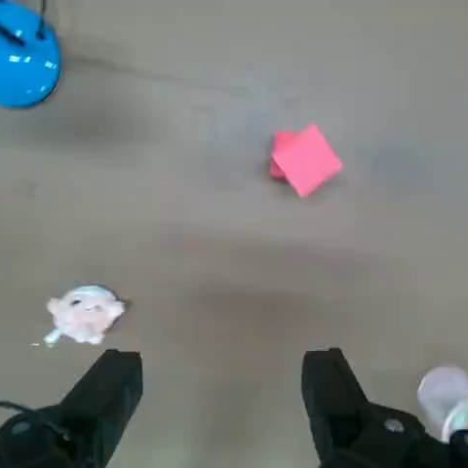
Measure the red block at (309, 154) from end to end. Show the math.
Actual size ≈ 6.2 cm
Edge pixels: (284, 174), (327, 142)
Size in the image = √((327 − 284)² + (174 − 142)²) = 54 px
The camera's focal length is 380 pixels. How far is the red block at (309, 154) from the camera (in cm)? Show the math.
Depth = focal length × actual size ÷ size in the image = 380 × 6.2 ÷ 54 = 43.6 cm
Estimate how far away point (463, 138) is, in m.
0.547
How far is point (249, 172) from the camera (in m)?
0.561
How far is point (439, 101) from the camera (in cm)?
53.8
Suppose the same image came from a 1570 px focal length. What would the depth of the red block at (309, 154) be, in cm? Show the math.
Depth = focal length × actual size ÷ size in the image = 1570 × 6.2 ÷ 54 = 180.3 cm
